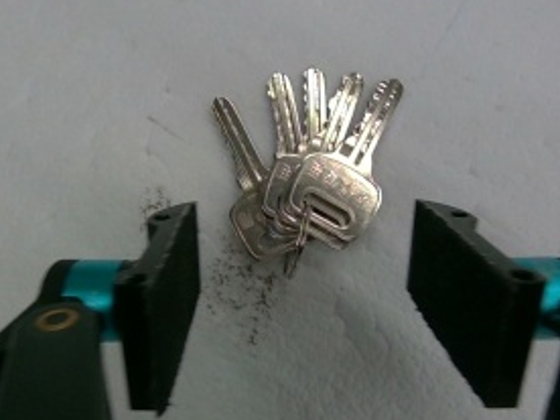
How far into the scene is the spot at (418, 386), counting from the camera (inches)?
4.6 in

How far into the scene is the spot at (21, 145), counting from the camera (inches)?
5.4 in

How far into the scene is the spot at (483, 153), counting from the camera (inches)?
5.0 in

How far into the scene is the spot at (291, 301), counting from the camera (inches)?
4.9 in

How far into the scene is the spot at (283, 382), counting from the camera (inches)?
4.7 in

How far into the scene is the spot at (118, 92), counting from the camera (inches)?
5.5 in

